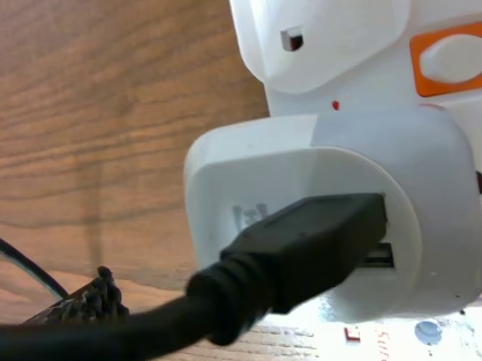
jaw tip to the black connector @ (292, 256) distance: 56 millimetres
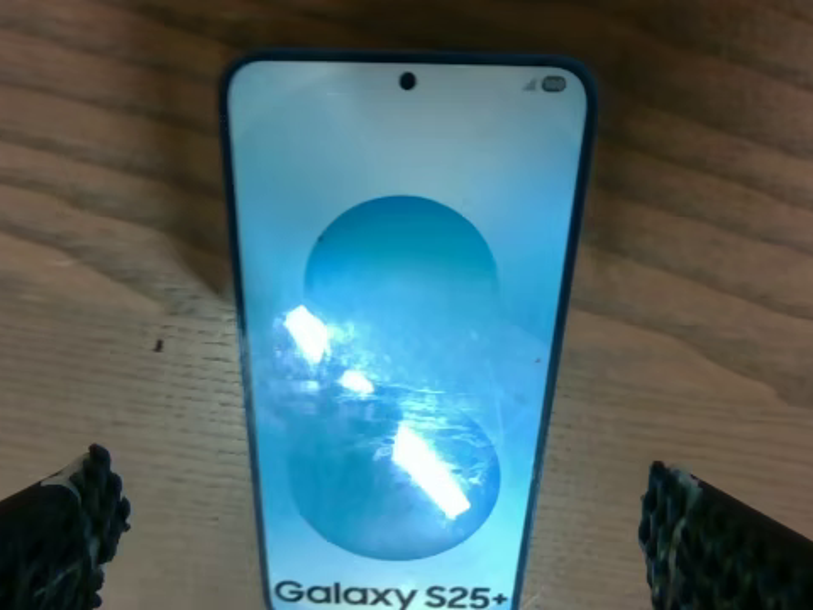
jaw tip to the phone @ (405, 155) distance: 66 millimetres
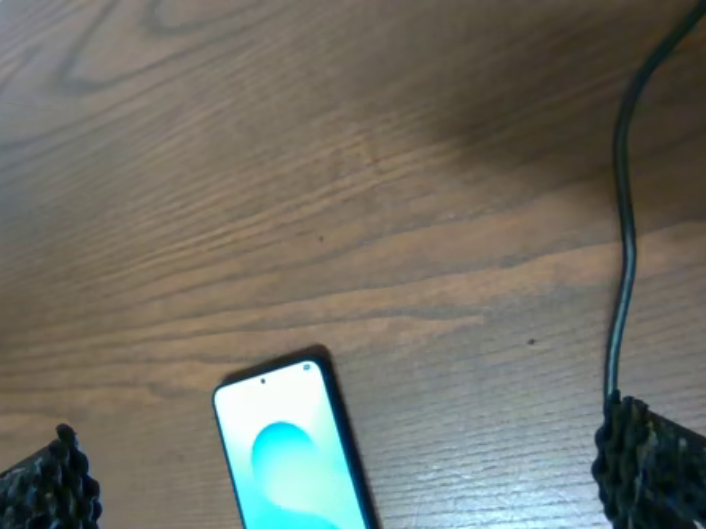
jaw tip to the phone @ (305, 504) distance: 185 millimetres
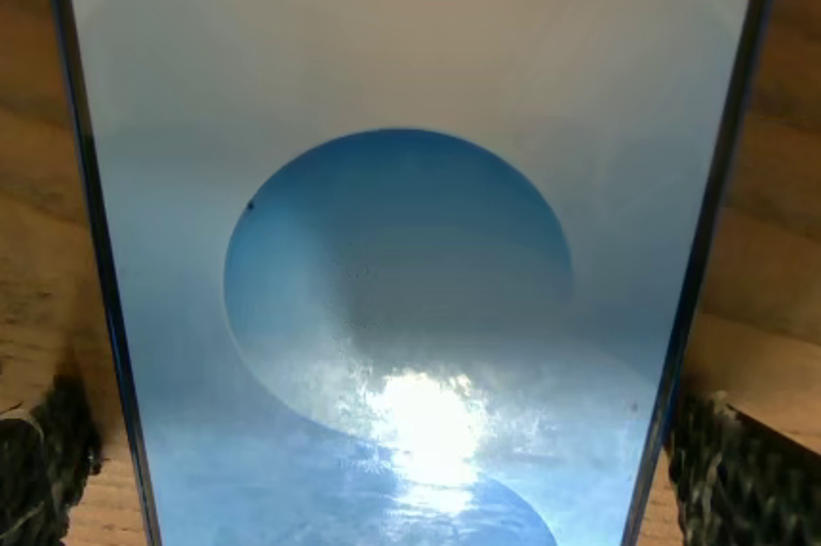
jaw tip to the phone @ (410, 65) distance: 58 millimetres
